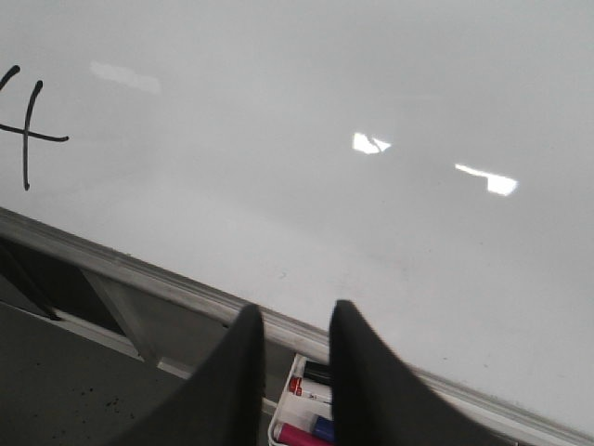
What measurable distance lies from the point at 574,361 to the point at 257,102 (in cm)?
23.1

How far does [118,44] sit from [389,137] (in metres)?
0.171

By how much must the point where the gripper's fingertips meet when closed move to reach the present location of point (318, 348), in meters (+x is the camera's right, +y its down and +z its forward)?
(0.011, 0.053, 0.168)

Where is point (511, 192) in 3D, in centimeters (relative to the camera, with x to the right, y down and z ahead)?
(11.3, -1.1, 24.4)

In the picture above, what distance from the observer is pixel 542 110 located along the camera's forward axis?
233 millimetres

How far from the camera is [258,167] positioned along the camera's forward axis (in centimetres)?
27.3

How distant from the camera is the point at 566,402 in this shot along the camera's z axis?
0.854ft

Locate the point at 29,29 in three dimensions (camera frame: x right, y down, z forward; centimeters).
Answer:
(-17.0, -11.5, 28.6)

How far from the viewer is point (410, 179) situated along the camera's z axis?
0.255 meters

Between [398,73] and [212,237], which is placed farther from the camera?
[212,237]

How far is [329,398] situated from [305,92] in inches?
10.95

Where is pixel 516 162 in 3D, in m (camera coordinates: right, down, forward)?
(0.113, -0.027, 0.241)

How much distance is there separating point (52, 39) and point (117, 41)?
0.147 feet

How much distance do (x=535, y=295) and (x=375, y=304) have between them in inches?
3.44

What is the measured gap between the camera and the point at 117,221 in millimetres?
300

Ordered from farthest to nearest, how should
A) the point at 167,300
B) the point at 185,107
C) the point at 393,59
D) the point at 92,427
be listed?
the point at 92,427 > the point at 167,300 > the point at 185,107 > the point at 393,59

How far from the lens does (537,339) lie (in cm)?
25.7

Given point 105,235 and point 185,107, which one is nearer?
point 185,107

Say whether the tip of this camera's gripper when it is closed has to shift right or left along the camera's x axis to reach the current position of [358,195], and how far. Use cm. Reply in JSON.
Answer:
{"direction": "right", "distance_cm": 3.3}

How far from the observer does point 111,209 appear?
29.9 centimetres

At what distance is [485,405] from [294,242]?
0.147 metres

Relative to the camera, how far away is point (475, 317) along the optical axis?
10.33 inches

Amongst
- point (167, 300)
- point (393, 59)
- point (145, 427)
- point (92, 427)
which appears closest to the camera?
point (145, 427)

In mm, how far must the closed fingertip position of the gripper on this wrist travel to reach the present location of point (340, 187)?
156

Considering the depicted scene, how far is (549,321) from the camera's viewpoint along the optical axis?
0.831 ft

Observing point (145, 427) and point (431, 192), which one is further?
point (431, 192)

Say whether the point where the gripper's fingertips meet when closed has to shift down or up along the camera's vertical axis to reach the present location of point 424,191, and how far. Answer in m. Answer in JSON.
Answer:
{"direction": "up", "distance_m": 0.044}
